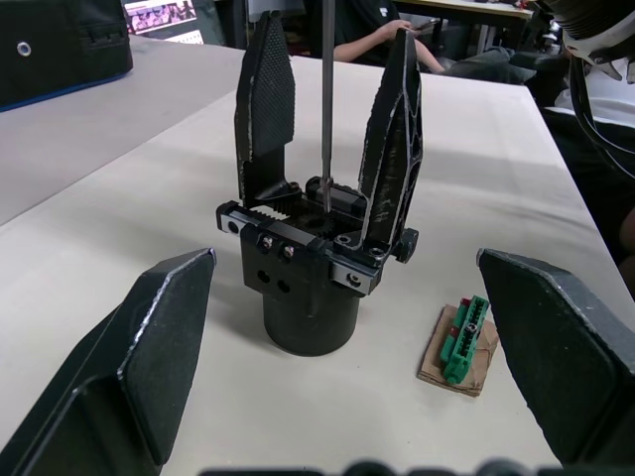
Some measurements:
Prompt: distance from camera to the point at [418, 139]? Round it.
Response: roughly 13 cm

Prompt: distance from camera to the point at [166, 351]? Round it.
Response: roughly 7 cm

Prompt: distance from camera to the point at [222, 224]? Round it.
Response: roughly 17 cm

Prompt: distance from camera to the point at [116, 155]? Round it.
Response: roughly 36 cm

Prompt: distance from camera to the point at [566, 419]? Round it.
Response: roughly 7 cm

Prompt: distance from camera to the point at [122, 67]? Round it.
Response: roughly 53 cm

